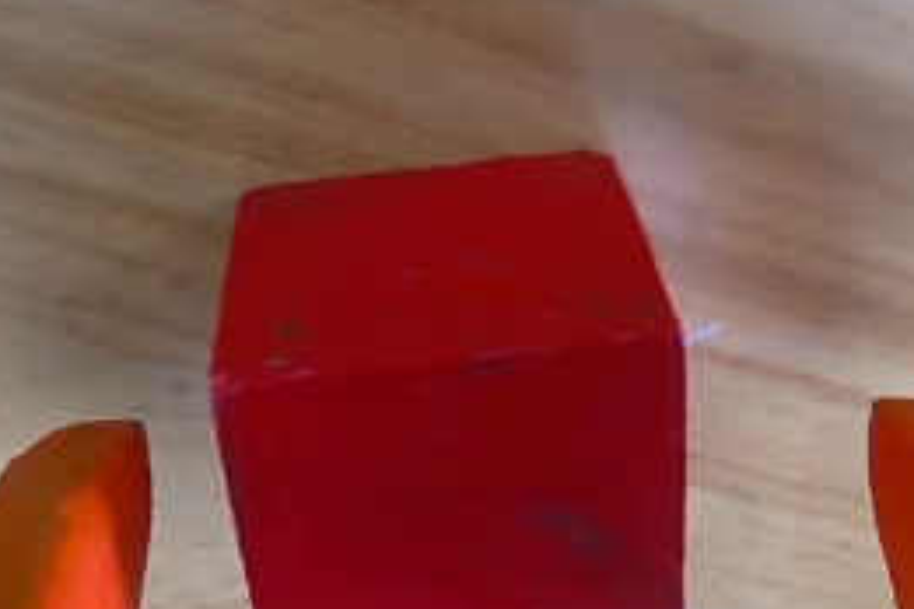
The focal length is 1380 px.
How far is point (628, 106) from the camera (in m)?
0.145
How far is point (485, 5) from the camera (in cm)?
13.9
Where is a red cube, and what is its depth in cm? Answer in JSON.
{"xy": [449, 376], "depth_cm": 11.1}
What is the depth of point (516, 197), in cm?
13.8
